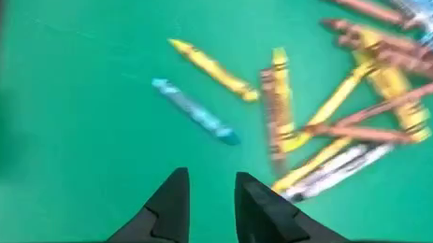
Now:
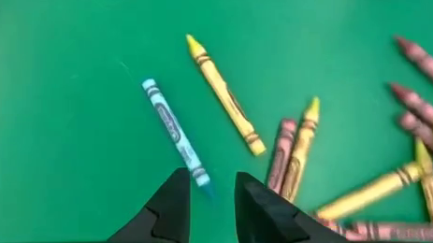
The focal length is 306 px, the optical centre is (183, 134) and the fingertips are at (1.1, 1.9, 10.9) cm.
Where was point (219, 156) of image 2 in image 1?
[227, 112]
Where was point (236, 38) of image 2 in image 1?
[207, 29]
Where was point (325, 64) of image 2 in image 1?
[273, 23]
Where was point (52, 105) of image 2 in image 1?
[94, 124]
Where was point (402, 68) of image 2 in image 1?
[324, 6]
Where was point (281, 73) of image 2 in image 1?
[246, 40]
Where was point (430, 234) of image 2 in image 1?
[384, 106]
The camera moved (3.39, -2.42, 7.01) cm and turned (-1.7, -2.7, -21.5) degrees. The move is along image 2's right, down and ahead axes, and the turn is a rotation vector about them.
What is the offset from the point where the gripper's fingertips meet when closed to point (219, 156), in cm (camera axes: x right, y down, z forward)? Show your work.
In image 1: (227, 112)
Lens distortion: small
With the camera's turn undone = (227, 112) rotated by (1.7, 2.7, 21.5) degrees = (248, 123)
Shift in y = 123 - 156 = -33 px
Pixels from centre = 123 - 134 = -11 px
Depth = (focal length * move down - pixels from centre * move ahead) / shift = (306 * (-2.42) - (-11) * 7.01) / (-33) = (-740.52 - (-77.11)) / (-33) = -663.41 / (-33) = 20.1 cm
Right of the camera = (x - centre x) * depth / focal length = (219 - 183) * 20.1 / 306 = 2.4 cm
Down from the camera = (y - centre y) * depth / focal length = (156 - 134) * 20.1 / 306 = 1.4 cm
From the fingertips = (right, down, depth) - fingertips = (2.4, 1.4, 20.1) - (1.1, 1.9, 10.9) = (1.3, -0.5, 9.2) cm
Between the fingers? no
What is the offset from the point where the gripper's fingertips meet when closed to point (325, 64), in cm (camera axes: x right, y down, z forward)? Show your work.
In image 1: (273, 23)
Lens distortion: small
With the camera's turn undone = (273, 23) rotated by (1.7, 2.7, 21.5) degrees = (327, 55)
Shift in y = 55 - 64 = -9 px, too small to triangulate
Estimated depth ≈ 20.5 cm
Right of the camera = (x - centre x) * depth / focal length = (325 - 183) * 20.5 / 306 = 9.5 cm
Down from the camera = (y - centre y) * depth / focal length = (64 - 134) * 20.5 / 306 = -4.7 cm
From the fingertips = (right, down, depth) - fingertips = (9.5, -4.7, 20.5) - (1.1, 1.9, 10.9) = (8.4, -6.6, 9.6) cm
Between the fingers? no
